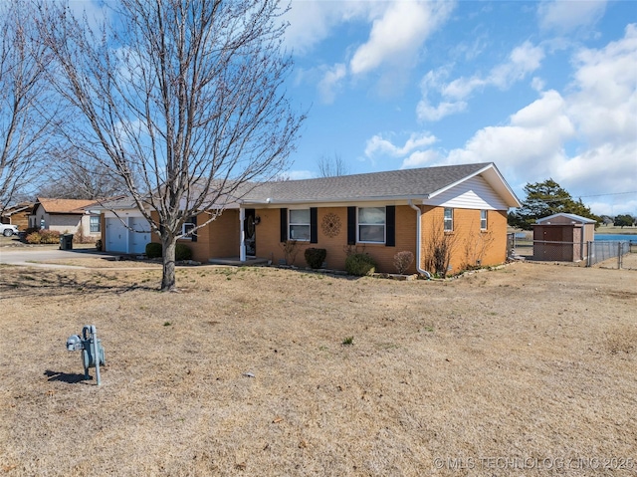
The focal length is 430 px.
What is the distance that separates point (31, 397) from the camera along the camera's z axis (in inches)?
166

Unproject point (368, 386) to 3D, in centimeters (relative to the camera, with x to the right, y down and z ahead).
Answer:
(53, 155, 446)

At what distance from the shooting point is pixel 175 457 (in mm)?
3150

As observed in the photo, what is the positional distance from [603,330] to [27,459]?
7.58 meters

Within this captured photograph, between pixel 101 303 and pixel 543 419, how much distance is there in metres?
8.25

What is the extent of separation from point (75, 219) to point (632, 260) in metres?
37.5

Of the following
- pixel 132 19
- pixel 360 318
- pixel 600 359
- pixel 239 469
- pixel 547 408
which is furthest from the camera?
pixel 132 19

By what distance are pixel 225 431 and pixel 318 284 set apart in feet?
26.9

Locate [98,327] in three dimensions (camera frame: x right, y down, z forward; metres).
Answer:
(-3.58, 1.44, 6.95)

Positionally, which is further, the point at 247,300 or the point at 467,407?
the point at 247,300

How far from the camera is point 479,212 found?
16.5m

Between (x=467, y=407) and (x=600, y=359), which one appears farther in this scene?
(x=600, y=359)

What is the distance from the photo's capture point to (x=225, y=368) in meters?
5.02

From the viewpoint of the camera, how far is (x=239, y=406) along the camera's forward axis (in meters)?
3.99

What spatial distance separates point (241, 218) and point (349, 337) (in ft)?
34.4

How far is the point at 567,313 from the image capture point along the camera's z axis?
8.06 m

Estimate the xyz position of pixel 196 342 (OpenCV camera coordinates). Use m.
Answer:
(-1.75, 1.49, 6.14)

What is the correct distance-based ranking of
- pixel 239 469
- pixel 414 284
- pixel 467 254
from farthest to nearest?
1. pixel 467 254
2. pixel 414 284
3. pixel 239 469

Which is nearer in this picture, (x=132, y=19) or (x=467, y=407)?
(x=467, y=407)

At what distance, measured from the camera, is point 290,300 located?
938cm

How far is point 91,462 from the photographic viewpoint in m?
3.09

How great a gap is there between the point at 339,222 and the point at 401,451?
1156 cm

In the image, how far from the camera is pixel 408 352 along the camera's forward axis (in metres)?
5.66
